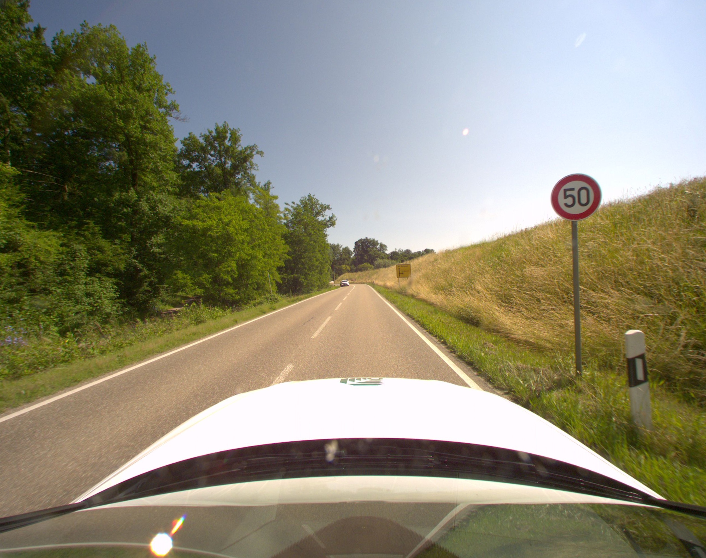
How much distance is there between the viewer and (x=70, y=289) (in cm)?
1573

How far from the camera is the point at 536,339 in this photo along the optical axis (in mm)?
5692

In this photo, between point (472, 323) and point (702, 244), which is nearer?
point (702, 244)

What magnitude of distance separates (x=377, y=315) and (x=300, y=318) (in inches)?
117

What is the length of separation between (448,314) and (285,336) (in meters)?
6.34

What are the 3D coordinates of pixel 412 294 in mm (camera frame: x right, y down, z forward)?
(4148, 1307, 20063)

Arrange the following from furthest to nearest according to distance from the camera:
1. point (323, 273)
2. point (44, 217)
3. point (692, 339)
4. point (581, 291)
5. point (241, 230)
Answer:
point (323, 273)
point (44, 217)
point (241, 230)
point (581, 291)
point (692, 339)

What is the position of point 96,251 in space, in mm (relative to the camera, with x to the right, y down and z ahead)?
(-19104, -1892, 19328)

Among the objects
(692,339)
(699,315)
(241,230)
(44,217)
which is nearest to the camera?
(692,339)

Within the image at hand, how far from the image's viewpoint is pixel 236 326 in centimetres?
872

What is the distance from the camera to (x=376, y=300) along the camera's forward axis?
17.6m

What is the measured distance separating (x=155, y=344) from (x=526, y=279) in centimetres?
1090

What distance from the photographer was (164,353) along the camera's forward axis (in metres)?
5.72

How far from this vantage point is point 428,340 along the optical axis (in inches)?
253

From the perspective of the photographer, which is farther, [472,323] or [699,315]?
[472,323]

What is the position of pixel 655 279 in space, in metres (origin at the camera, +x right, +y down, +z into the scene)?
(5.70, 0.04, 5.05)

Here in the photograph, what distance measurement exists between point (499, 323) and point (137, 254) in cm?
2683

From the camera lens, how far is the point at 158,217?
868 inches

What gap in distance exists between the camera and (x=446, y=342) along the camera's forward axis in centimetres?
592

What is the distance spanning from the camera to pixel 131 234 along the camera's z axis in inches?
938

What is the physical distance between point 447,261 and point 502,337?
17757mm

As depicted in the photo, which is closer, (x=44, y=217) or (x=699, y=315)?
(x=699, y=315)

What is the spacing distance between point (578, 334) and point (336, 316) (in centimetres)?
751
